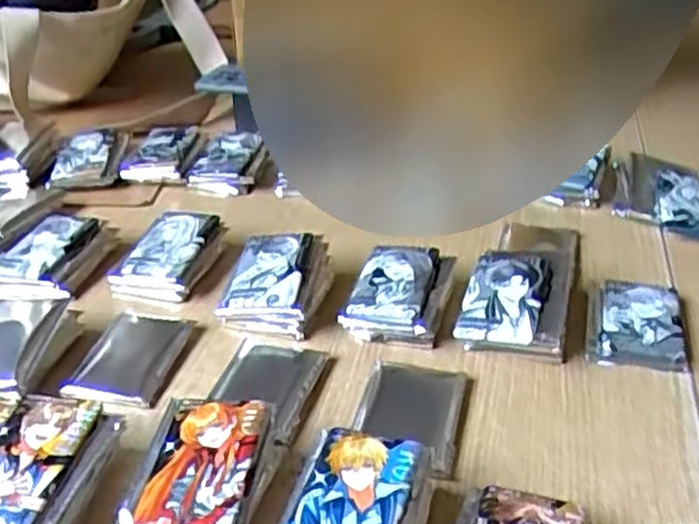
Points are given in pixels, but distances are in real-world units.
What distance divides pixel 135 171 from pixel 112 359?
0.20 m

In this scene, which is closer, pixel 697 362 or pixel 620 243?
pixel 697 362

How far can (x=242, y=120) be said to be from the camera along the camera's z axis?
81.0 centimetres

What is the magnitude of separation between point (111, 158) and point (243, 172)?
119 mm

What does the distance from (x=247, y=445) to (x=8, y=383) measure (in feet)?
0.54

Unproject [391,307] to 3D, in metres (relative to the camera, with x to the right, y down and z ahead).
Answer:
(0.030, 0.032, 0.543)

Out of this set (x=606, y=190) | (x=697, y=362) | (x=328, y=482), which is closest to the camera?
(x=328, y=482)

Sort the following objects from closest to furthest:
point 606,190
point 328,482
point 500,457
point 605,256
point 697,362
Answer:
point 328,482, point 500,457, point 697,362, point 605,256, point 606,190

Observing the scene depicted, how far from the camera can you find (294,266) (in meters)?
0.55

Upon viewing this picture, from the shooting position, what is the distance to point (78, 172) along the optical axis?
0.65 meters

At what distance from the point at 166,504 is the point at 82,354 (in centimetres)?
18.4

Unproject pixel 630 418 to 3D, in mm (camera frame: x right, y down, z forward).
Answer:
(176, 98, 488)

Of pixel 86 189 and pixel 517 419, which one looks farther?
pixel 86 189

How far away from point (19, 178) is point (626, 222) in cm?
52.9

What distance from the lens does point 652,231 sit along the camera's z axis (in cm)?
67.0

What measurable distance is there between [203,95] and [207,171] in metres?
0.09

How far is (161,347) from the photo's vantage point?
53.6 cm

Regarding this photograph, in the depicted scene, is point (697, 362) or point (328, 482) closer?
point (328, 482)

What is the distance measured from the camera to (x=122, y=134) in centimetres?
69.2

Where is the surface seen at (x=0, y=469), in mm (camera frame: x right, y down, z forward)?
(-183, 109, 394)

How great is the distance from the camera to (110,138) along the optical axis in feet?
2.19

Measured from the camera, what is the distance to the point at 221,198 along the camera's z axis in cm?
69.3

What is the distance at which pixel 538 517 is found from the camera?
1.296 feet
